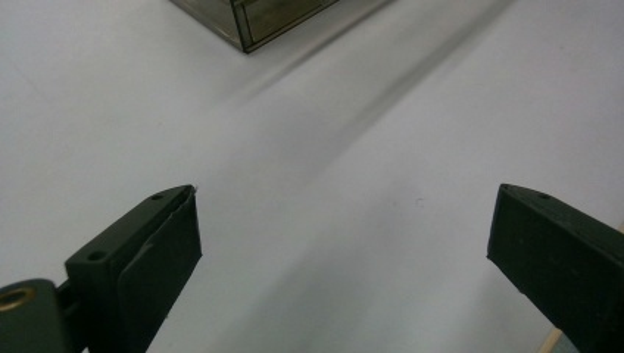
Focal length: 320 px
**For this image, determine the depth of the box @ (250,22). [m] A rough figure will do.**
about 0.21m

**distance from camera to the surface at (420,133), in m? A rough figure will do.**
about 0.18m

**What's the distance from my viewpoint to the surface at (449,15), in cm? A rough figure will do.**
about 24cm

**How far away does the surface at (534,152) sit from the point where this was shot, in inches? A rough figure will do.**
about 7in

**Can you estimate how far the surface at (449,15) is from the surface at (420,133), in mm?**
about 116mm

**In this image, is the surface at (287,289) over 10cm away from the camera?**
yes

